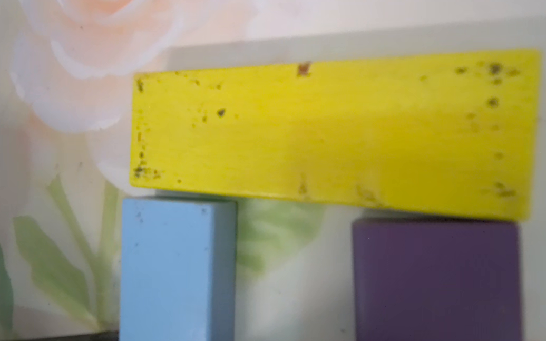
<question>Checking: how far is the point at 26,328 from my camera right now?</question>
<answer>Around 12.6 centimetres.</answer>
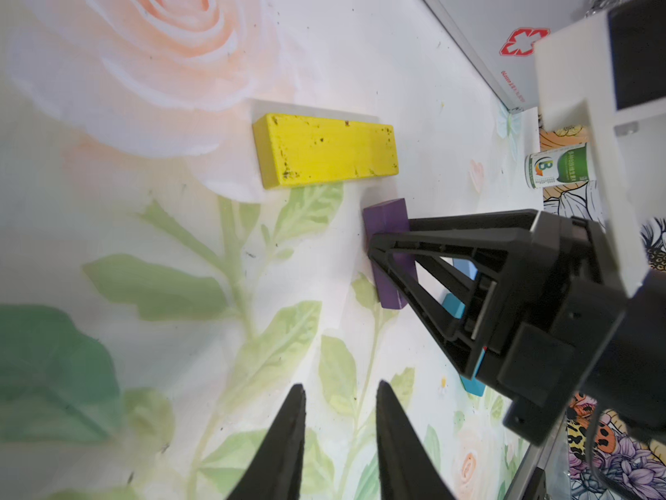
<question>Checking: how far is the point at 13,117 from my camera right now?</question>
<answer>Around 8.2 centimetres.</answer>
